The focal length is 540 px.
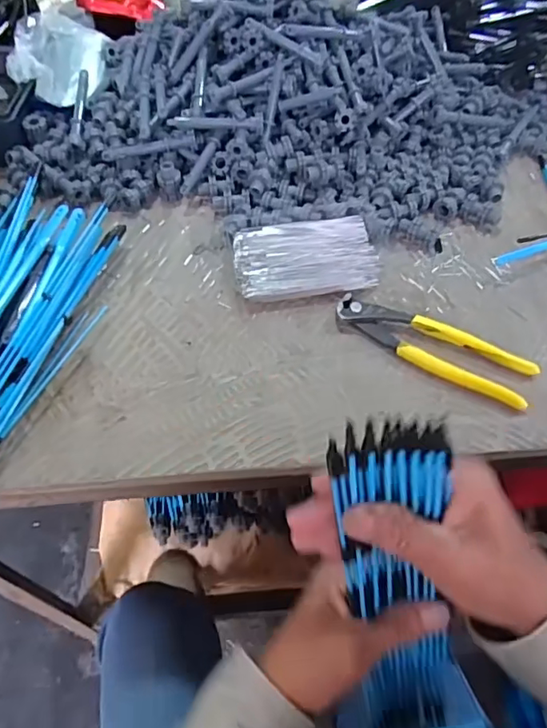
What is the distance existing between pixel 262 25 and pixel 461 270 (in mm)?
324

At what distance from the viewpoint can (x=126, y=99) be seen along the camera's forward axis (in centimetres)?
56.5

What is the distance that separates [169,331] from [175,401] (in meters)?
0.072

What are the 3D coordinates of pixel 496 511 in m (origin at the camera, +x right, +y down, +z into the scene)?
(0.105, 0.070, 0.257)

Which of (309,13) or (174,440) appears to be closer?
(174,440)

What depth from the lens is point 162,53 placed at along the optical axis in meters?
0.583

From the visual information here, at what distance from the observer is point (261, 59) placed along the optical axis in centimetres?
56.0

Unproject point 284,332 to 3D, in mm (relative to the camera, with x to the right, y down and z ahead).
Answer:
(9, -27, 464)

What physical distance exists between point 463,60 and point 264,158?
27.7cm

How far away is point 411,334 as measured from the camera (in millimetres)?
460

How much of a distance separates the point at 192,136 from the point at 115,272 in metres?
0.165

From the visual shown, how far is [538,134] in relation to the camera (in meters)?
0.595

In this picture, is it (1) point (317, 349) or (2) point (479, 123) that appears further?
(2) point (479, 123)

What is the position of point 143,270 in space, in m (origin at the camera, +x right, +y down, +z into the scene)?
(-0.122, -0.088, 0.508)

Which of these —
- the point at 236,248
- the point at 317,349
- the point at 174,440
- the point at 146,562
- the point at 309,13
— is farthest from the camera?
the point at 146,562

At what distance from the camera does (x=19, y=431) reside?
414 mm

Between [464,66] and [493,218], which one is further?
[464,66]

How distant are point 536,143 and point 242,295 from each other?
15.12 inches

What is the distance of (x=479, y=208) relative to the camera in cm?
52.6

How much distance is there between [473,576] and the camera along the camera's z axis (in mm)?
253

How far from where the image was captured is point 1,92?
0.552 meters

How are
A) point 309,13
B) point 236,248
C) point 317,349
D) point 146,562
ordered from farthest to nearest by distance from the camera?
point 146,562, point 309,13, point 236,248, point 317,349

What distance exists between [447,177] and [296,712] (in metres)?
0.491
